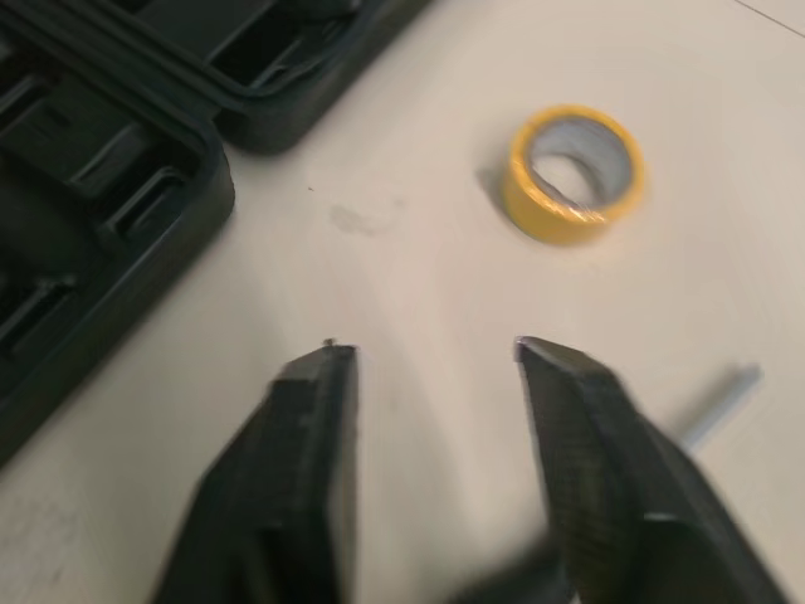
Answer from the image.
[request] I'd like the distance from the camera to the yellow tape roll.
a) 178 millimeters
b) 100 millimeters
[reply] a
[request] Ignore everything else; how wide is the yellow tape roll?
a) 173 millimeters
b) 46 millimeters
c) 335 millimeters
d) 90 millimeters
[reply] b
